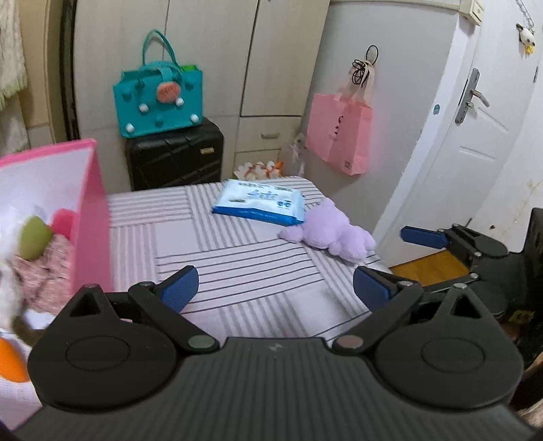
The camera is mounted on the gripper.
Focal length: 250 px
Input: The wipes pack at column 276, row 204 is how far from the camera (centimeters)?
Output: 34.1 cm
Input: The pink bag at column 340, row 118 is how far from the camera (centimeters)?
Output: 91.5 cm
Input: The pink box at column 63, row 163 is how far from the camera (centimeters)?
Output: 21.9 cm
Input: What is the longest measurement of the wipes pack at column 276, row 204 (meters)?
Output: 0.118 m
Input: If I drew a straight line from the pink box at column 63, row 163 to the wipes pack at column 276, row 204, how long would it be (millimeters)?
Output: 284 mm
